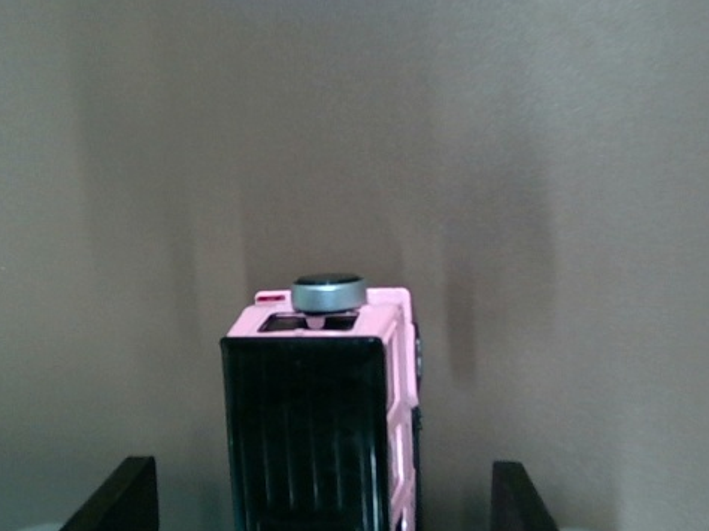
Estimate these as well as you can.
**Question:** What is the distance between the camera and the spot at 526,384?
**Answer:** 18.4 centimetres.

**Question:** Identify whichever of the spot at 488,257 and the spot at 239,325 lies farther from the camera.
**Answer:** The spot at 488,257.

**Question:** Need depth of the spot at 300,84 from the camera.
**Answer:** 18.8 centimetres.

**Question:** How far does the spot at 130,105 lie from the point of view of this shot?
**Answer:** 19.9 centimetres.

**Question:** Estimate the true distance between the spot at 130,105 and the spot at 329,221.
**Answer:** 8.0 centimetres.

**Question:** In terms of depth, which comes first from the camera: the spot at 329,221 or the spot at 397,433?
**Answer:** The spot at 397,433.

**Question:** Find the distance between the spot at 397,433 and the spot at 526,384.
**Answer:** 6.1 centimetres.

